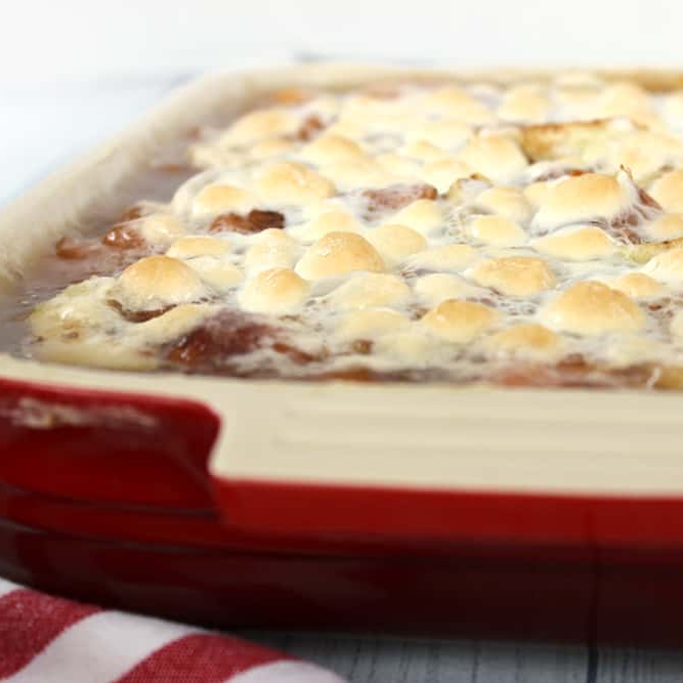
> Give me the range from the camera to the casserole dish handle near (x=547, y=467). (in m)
Somewhere near 0.334 meters.
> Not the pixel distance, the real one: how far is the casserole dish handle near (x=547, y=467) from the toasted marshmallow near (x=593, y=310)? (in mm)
My estimate is 81 millimeters.
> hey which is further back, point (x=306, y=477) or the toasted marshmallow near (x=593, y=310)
Probably the toasted marshmallow near (x=593, y=310).
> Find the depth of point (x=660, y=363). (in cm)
It's 39.2 centimeters away.
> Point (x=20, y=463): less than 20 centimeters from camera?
No
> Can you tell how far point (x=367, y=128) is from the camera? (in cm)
About 60.0 centimeters.
